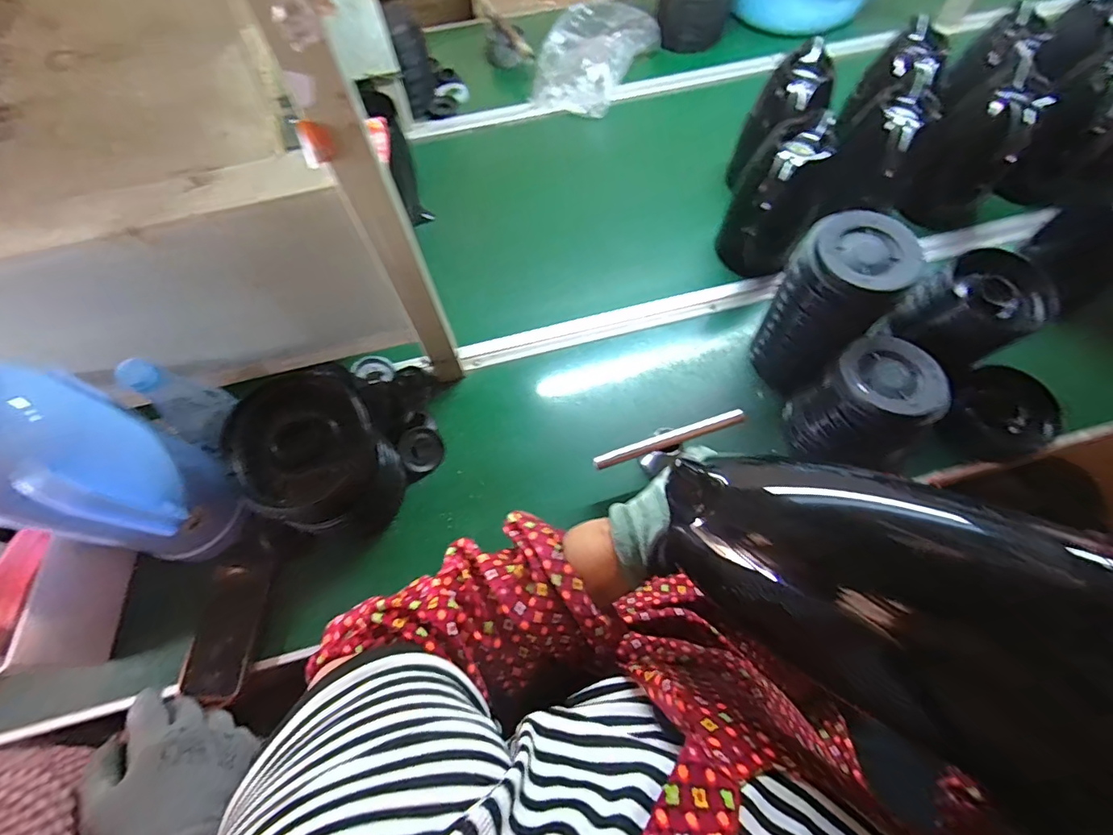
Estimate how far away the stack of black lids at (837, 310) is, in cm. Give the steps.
Edge pixels: (753, 368), (911, 229)
Physical size parallel to the image plane: about 27.2 cm
Size in pixels = sqrt((911 - 753)^2 + (368 - 229)^2) = 210 px
Focal length: about 490 px
Depth = focal length * physical size / size in pixels = 490 * 27.2 / 210 = 63.5 cm
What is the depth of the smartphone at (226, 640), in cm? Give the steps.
Edge pixels: (254, 557), (204, 704)
Physical size parallel to the image plane: about 18.7 cm
Size in pixels = sqrt((254 - 204)^2 + (704 - 557)^2) = 155 px
Depth = focal length * physical size / size in pixels = 490 * 18.7 / 155 = 59.1 cm
